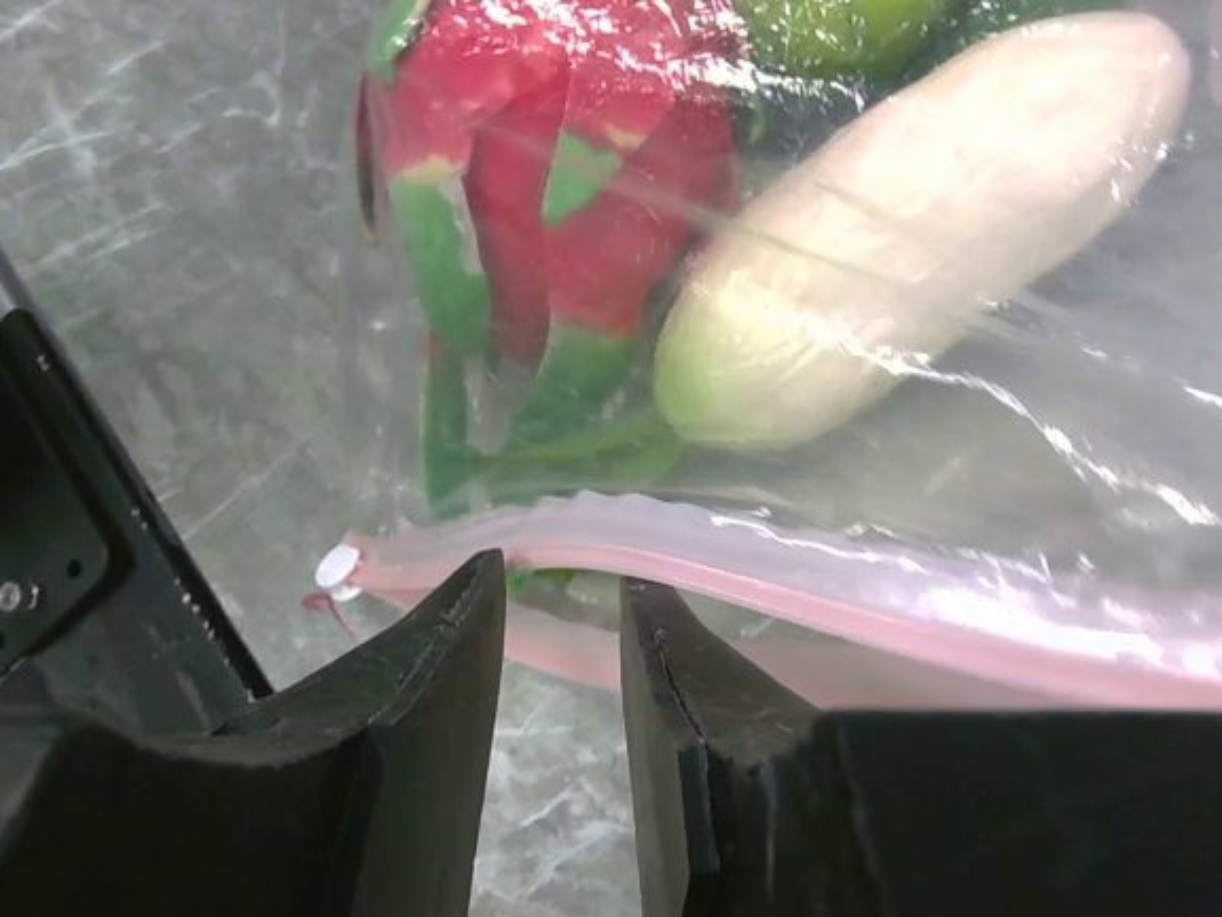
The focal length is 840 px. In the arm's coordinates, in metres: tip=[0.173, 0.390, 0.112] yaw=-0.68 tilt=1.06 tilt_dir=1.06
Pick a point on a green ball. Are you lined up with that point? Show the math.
Green ball: at (818, 20)
Where the gripper would land if it went straight down: (668, 585)
Gap right in the picture ≈ 0.049 m
Gap up in the picture ≈ 0.127 m
Picture right, in the arm's axes = (cos(yaw), sin(yaw)) = (cos(-0.68), sin(-0.68)) = (0.778, -0.629)
Picture up, in the arm's axes = (-sin(yaw), cos(yaw)) = (0.629, 0.778)
Move = gap right * picture right + gap up * picture up = 0.049 * (0.778, -0.629) + 0.127 * (0.629, 0.778) = (0.118, 0.068) m
Goal = tip + move = (0.173, 0.390) + (0.118, 0.068) = (0.291, 0.458) m
Distance to move = sqrt(0.118^2 + 0.068^2) = 0.136 m
Lined up (within 0.02 m)? 0.136 >= 0.02, so no
